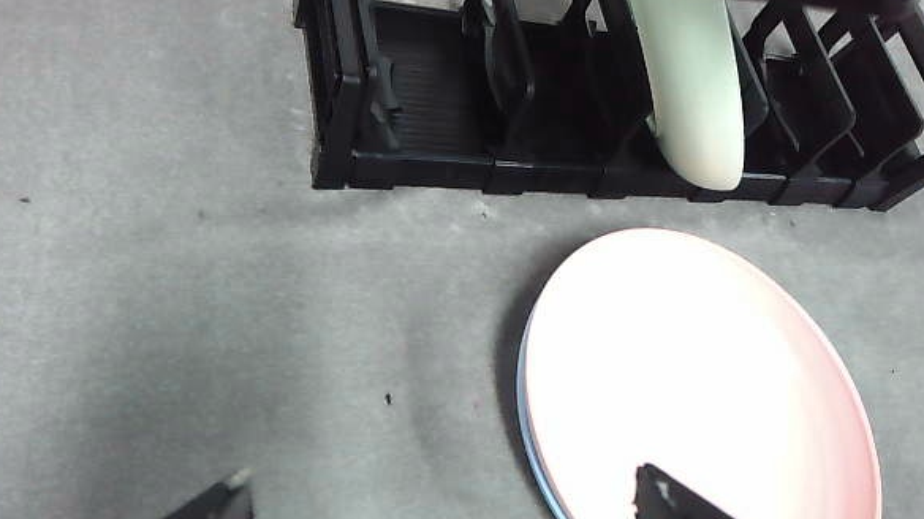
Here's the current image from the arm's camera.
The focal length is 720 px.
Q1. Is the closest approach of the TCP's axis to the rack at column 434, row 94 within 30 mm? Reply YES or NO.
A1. NO.

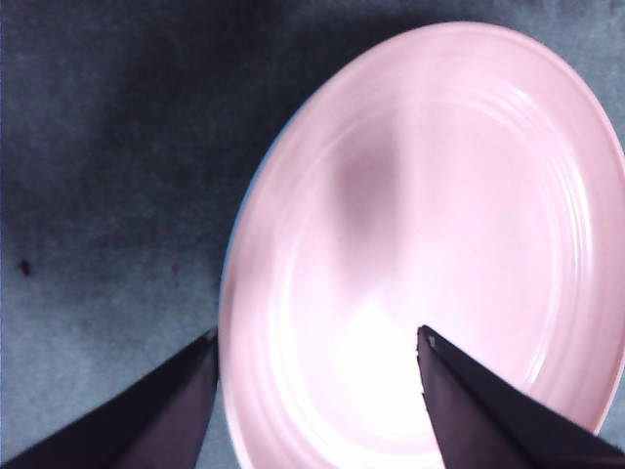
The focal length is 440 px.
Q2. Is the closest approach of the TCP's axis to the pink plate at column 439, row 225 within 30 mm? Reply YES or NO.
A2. NO.

